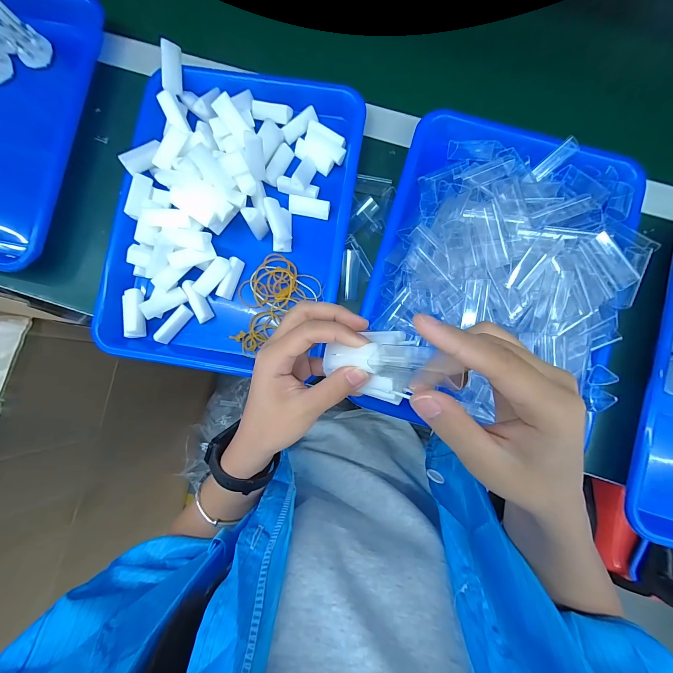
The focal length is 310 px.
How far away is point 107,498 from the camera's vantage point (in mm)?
567

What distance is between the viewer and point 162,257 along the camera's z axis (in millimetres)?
308

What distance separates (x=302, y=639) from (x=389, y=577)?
0.228ft

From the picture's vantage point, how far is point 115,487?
582 mm

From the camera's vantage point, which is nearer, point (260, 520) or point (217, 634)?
point (217, 634)

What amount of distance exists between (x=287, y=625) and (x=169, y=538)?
0.149 m

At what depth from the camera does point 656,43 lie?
568 millimetres

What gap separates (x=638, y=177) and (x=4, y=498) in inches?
33.62

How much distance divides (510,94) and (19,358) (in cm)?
112.0

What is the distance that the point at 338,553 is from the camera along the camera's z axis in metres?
0.231

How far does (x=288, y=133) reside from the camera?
354mm

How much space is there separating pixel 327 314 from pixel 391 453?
26.1 centimetres

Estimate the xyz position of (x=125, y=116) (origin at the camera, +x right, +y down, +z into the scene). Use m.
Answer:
(-0.265, -0.276, 0.386)

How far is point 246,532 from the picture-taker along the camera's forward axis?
0.739 ft

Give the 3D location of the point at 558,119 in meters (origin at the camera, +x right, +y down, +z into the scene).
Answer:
(0.529, -0.516, 0.730)

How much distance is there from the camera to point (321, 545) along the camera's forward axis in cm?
23.5

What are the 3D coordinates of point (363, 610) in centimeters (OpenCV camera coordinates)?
(1.7, 17.3, 19.4)

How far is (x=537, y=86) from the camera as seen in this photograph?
2.400 feet

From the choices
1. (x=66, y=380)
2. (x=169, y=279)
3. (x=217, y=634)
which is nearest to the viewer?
(x=217, y=634)

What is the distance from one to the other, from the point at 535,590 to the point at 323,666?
0.153m

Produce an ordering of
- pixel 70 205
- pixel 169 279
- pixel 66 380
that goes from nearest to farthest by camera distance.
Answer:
pixel 169 279 < pixel 70 205 < pixel 66 380

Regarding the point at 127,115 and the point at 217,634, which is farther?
the point at 127,115

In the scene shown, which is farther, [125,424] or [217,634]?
[125,424]
